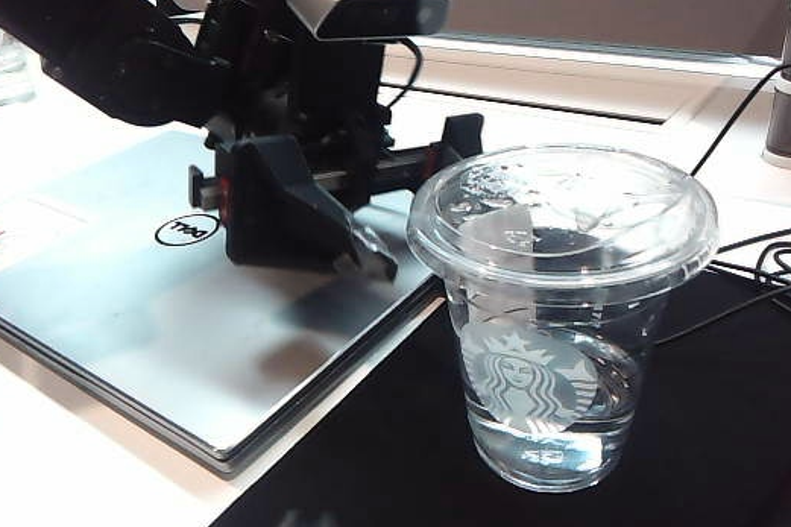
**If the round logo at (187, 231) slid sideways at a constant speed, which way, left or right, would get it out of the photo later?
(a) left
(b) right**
b

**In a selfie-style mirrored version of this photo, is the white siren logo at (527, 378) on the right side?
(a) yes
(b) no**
b

